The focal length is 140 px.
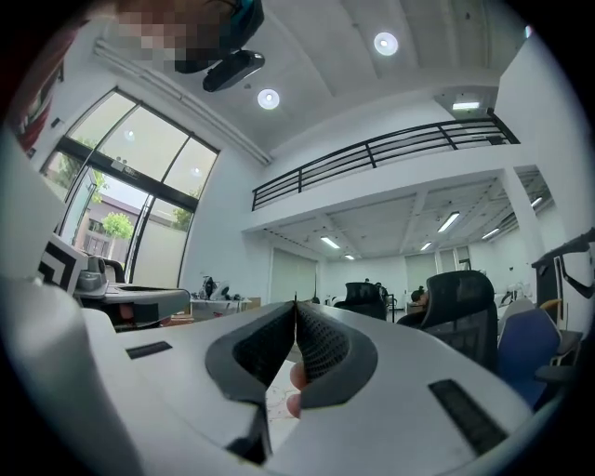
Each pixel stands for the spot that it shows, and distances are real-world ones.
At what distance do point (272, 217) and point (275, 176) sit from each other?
1.517 meters

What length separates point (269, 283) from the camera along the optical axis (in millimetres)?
3741

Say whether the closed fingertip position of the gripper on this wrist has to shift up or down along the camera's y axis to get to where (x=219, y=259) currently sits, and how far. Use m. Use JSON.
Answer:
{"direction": "down", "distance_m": 0.452}

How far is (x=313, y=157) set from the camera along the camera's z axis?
300.4 centimetres

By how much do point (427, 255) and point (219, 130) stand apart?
8.384m

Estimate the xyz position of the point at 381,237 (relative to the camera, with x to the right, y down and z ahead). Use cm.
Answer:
(259.6, 5.3, 398.3)

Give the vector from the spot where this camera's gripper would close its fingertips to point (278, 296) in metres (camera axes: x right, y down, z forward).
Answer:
(-0.590, 1.788, 3.955)

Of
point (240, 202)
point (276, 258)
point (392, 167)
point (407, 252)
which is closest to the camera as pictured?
point (392, 167)

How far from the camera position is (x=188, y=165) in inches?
100.29

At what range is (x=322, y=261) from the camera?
6.291m

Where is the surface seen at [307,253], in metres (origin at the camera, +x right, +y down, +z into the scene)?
(0.370, 0.703, 5.577)

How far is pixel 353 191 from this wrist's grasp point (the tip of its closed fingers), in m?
2.136

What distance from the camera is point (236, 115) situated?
3316 mm

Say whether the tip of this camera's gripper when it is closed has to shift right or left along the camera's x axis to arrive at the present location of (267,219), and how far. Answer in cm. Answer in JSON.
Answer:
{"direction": "left", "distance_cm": 63.1}

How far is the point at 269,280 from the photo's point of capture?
3.765 meters

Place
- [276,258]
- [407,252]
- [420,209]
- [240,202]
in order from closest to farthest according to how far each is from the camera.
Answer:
[420,209], [240,202], [276,258], [407,252]

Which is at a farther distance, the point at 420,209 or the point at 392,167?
the point at 420,209

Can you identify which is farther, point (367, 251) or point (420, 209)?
point (367, 251)

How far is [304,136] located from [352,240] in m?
3.375

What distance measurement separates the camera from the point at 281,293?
13.752ft

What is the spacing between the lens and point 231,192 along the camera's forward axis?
3176 millimetres

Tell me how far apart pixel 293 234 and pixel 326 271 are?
3.238 metres

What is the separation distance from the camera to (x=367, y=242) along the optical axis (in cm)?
442.5

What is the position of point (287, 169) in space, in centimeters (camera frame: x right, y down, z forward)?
(-26.5, -170.7, 341.2)

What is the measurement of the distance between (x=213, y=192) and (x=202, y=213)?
0.567 meters

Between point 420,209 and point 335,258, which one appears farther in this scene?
point 335,258

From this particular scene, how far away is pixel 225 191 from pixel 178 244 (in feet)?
5.215
